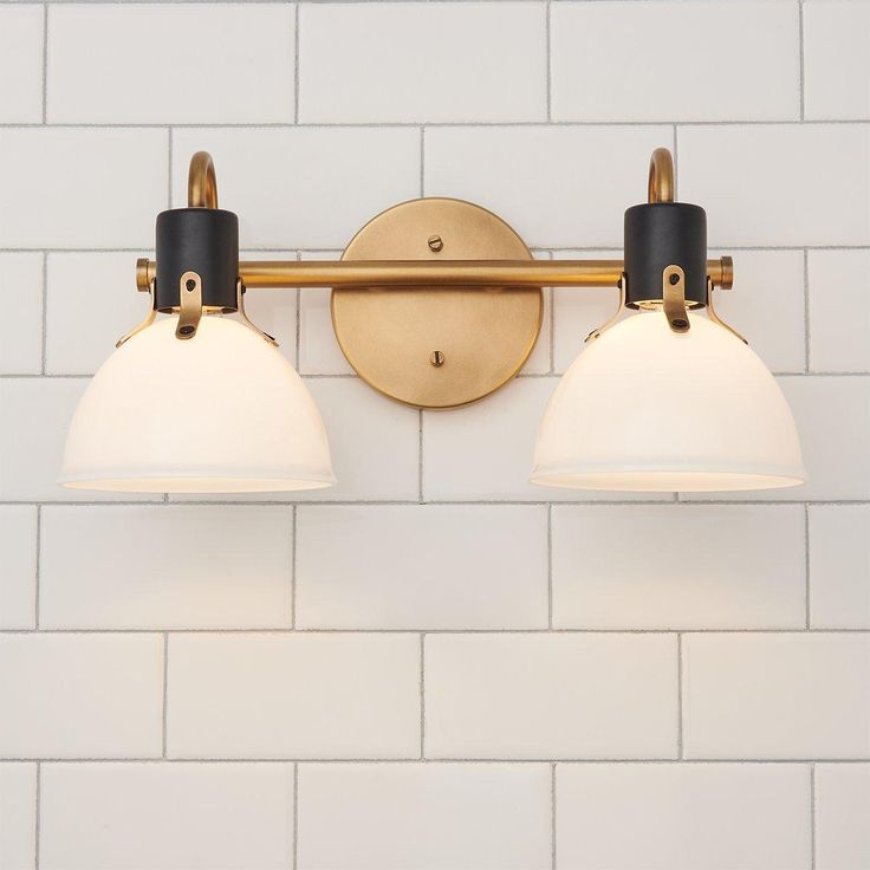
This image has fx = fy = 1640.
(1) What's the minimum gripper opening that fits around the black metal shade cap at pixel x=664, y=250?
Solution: 5 centimeters.
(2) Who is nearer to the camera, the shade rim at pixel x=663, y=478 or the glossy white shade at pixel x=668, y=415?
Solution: The glossy white shade.
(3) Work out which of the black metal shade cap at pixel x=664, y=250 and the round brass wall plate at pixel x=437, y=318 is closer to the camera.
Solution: The black metal shade cap.
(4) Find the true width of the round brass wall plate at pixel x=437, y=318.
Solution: 13 centimeters.
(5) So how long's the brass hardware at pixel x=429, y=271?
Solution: 36 centimeters.
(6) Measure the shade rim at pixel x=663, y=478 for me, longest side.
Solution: 16 centimeters.
